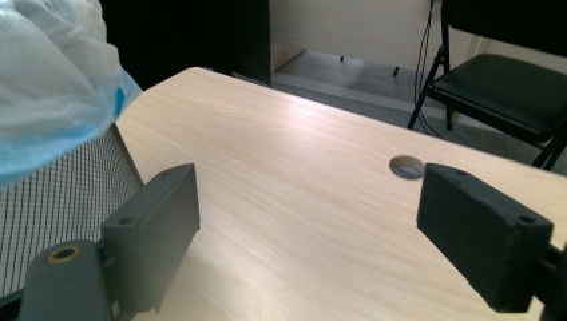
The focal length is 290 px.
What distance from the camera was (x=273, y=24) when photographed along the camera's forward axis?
73.87 inches

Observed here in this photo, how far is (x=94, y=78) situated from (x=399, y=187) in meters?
0.351

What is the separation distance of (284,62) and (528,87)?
1557 millimetres

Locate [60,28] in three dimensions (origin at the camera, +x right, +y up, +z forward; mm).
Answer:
(-117, 69, 151)

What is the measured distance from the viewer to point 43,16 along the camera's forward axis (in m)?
0.144

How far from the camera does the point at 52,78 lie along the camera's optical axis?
147mm

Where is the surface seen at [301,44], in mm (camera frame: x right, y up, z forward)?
(119, 738, 1856)

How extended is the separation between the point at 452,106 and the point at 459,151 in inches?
28.73

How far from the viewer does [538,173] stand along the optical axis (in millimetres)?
387

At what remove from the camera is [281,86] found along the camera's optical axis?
6.487ft

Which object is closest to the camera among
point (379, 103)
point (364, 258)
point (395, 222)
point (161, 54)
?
point (364, 258)

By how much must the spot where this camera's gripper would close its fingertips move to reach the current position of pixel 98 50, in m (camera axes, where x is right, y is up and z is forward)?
(-0.120, 0.073, 0.062)

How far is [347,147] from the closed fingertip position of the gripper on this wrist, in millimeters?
352

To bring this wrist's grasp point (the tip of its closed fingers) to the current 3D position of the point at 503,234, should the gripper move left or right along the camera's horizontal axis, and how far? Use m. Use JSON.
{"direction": "right", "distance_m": 0.042}

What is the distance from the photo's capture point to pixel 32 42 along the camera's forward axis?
0.443 feet

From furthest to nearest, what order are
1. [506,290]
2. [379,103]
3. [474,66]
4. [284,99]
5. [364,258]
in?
[379,103] > [474,66] > [284,99] > [364,258] > [506,290]

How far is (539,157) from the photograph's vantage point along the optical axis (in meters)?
0.974

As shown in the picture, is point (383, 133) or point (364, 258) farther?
point (383, 133)

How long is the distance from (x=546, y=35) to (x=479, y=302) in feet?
2.883

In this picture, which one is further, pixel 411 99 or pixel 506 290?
pixel 411 99

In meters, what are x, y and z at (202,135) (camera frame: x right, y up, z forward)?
(-0.138, 0.042, 0.499)

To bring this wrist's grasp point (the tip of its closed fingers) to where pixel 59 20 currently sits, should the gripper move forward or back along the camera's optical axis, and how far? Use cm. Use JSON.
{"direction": "forward", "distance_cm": 3.8}

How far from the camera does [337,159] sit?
43.3 cm

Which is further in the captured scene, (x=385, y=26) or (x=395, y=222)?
(x=385, y=26)

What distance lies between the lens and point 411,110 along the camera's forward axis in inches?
65.78

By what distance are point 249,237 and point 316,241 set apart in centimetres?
7.9
